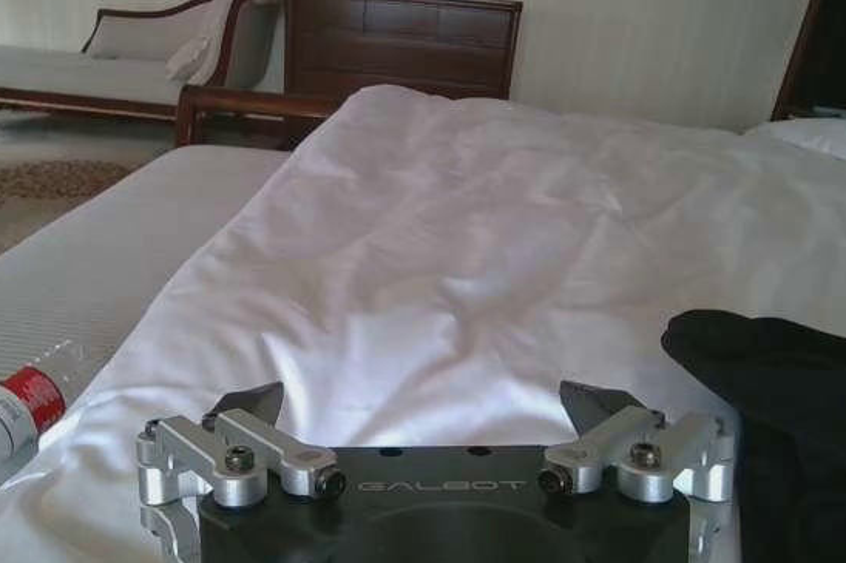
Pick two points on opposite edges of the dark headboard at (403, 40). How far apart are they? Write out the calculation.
Physical size ≈ 114.3 cm
Edges: (286, 40), (516, 40)
Apparent size = 516 - 286 = 230 px
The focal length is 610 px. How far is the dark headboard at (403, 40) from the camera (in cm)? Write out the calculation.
Depth = focal length * physical size / apparent size = 610 * 114.3 / 230 = 303.1 cm
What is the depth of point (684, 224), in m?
0.811
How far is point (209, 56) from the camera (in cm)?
285.8
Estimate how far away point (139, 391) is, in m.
0.354
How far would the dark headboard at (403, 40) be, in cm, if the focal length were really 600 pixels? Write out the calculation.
Depth = focal length * physical size / apparent size = 600 * 114.3 / 230 = 298.2 cm
